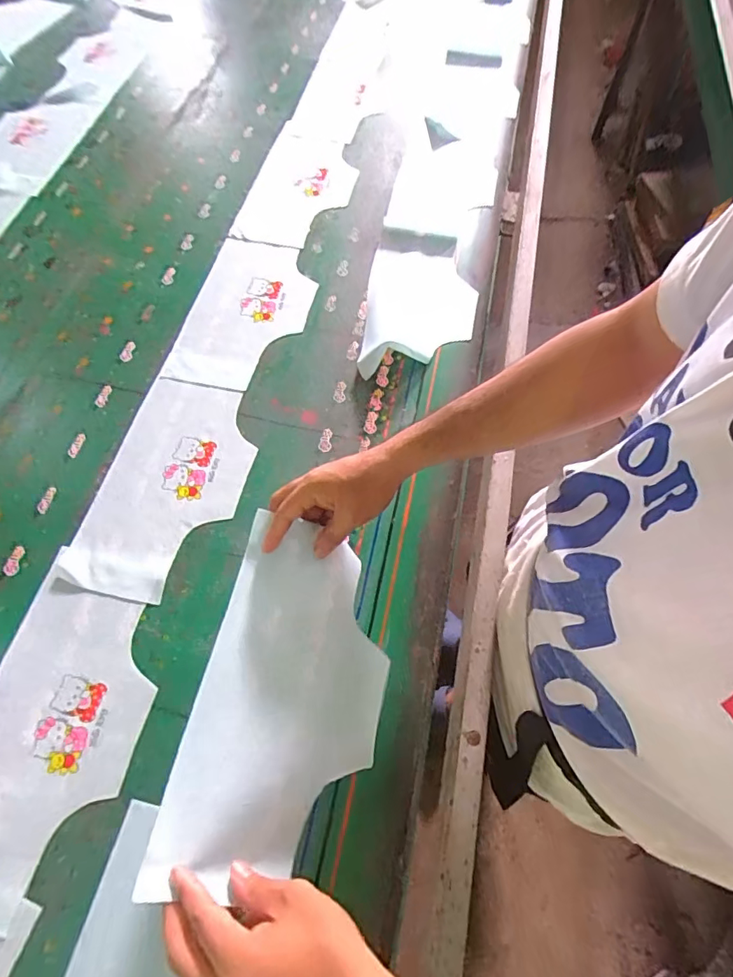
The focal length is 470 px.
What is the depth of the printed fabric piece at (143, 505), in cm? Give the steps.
Edges: (225, 390), (112, 597)
Real span ≈ 28.5 cm
Span in pixels = sqrt((225 - 112)^2 + (597 - 390)^2) = 236 px
Distance = focal length * real span / span in pixels = 470 * 28.5 / 236 = 56.8 cm
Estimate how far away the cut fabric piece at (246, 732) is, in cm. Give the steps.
Edges: (344, 541), (223, 905)
Real span ≈ 36.1 cm
Span in pixels = sqrt((344 - 223)^2 + (905 - 541)^2) = 384 px
Distance = focal length * real span / span in pixels = 470 * 36.1 / 384 = 44.2 cm
